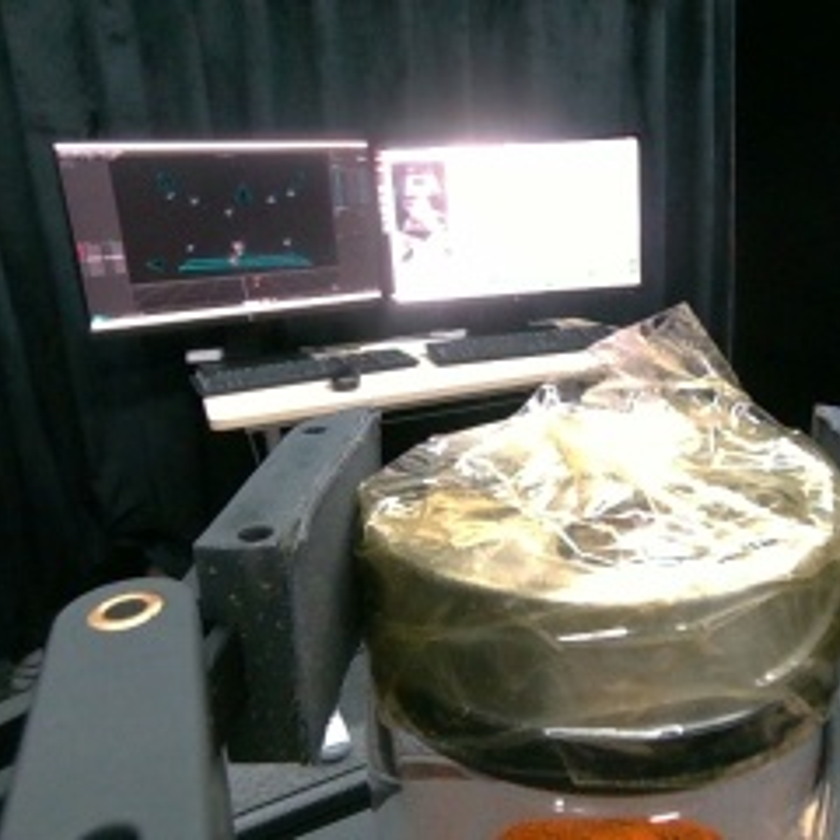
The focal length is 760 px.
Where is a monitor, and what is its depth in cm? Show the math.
Position in the image: (225, 232)
Opposite edges: (75, 239), (374, 211)
Size in pixels = sqrt((374 - 75)^2 + (239 - 211)^2) = 300 px
Actual size: about 68.3 cm
Distance = focal length * actual size / size in pixels = 760 * 68.3 / 300 = 173.0 cm
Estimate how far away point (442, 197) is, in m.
1.948
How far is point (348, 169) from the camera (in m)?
1.906
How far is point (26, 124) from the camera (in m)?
1.736
